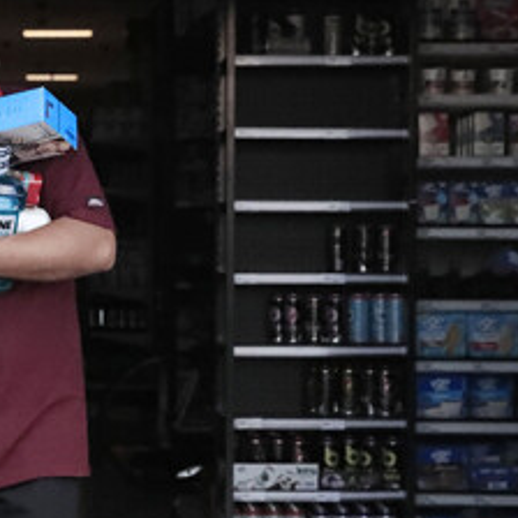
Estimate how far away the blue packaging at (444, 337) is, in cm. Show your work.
Edge pixels: (416, 334), (466, 334)
Actual size ~ 19.0 cm
Apparent size = 466 - 416 = 50 px
Focal length ~ 1450 px
Distance from the camera = focal length * actual size / apparent size = 1450 * 19.0 / 50 = 551.0 cm
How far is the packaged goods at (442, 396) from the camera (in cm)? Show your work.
Edge pixels: (416, 395), (468, 395)
Actual size ~ 19.6 cm
Apparent size = 468 - 416 = 52 px
Distance from the camera = focal length * actual size / apparent size = 1450 * 19.6 / 52 = 546.5 cm
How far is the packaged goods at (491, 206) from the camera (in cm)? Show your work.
Edge pixels: (493, 182), (493, 225)
Actual size ~ 16.3 cm
Apparent size = 225 - 182 = 43 px
Distance from the camera = focal length * actual size / apparent size = 1450 * 16.3 / 43 = 549.7 cm
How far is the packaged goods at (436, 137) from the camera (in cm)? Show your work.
Edge pixels: (434, 111), (434, 157)
Actual size ~ 17.5 cm
Apparent size = 157 - 111 = 46 px
Distance from the camera = focal length * actual size / apparent size = 1450 * 17.5 / 46 = 551.6 cm
